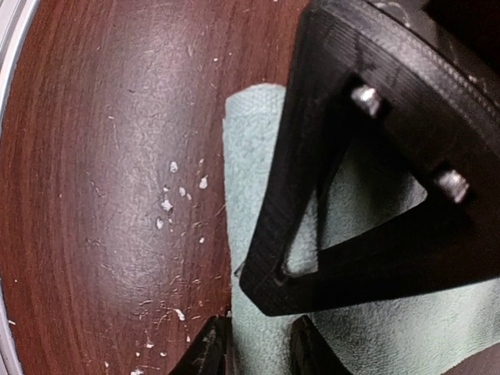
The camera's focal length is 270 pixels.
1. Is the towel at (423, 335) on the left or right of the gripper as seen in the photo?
right
